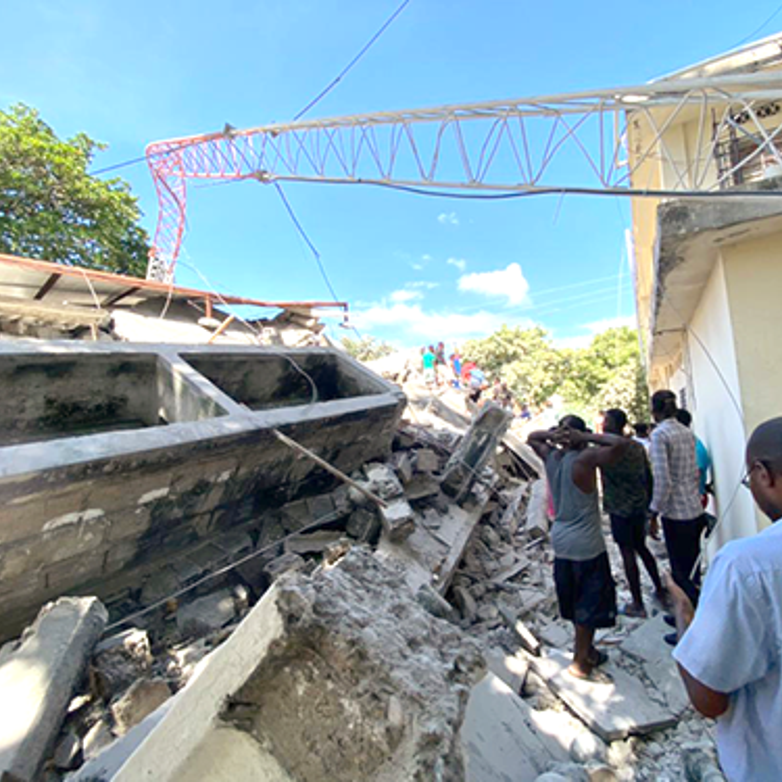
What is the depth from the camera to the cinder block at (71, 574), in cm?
275.4
